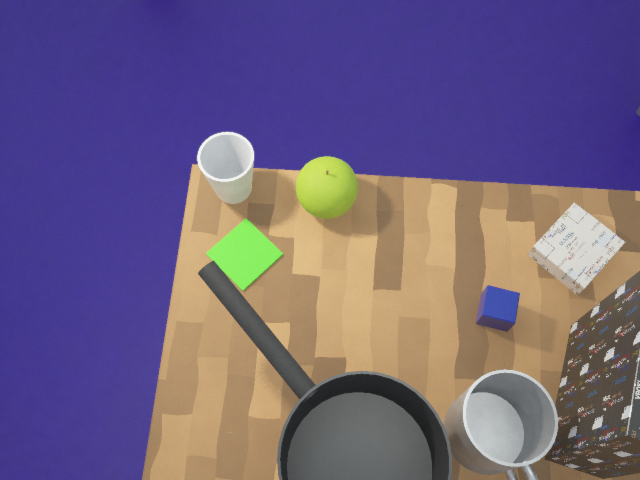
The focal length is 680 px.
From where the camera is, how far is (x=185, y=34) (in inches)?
80.50

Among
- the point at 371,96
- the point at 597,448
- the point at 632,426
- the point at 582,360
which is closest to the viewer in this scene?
the point at 632,426

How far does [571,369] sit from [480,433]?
0.403 ft

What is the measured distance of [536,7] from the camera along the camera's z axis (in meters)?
2.084

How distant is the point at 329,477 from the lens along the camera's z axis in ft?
2.441

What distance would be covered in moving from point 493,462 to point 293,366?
214mm

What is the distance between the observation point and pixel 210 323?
815 mm

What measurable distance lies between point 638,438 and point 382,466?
286 millimetres

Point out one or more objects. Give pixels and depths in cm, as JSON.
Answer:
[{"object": "tile", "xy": [244, 254], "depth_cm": 84.4}, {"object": "block", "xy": [498, 308], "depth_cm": 78.2}]

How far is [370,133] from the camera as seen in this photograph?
1.913 metres

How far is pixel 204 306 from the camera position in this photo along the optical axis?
2.699 feet

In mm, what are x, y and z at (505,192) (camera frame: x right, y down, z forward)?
(239, -61, 881)

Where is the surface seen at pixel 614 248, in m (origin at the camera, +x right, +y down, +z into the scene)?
(0.354, 0.010, 0.822)

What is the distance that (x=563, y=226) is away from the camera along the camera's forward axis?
2.734 feet

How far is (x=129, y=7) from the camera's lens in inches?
82.04

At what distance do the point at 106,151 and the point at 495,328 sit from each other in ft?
4.554

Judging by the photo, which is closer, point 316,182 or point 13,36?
point 316,182

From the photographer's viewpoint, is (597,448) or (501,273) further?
(501,273)
